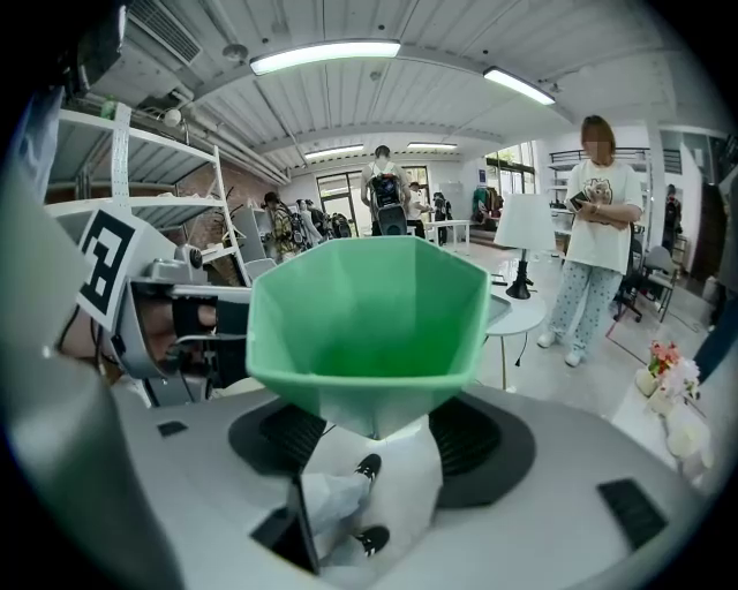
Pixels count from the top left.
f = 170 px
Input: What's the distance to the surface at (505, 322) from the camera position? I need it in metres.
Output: 0.43 m
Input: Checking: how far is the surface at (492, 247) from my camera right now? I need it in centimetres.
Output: 355 cm
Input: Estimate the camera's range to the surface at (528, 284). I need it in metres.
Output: 0.51 m
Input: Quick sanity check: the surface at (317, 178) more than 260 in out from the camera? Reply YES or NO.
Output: NO
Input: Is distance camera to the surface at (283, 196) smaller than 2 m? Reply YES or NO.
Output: NO
